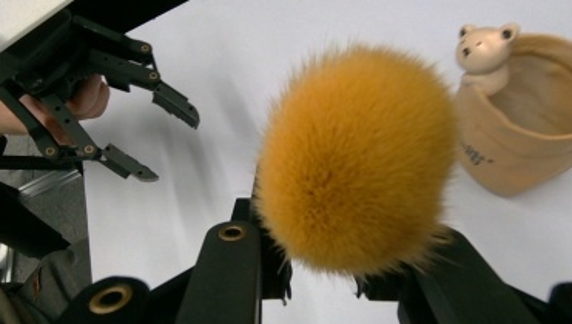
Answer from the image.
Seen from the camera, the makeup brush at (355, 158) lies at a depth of 58 mm.
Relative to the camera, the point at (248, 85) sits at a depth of 352 mm.
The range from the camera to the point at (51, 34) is 214 mm.
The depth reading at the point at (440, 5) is 336 mm.
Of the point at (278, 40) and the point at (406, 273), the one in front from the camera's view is the point at (406, 273).
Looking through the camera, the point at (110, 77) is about 241 mm away.
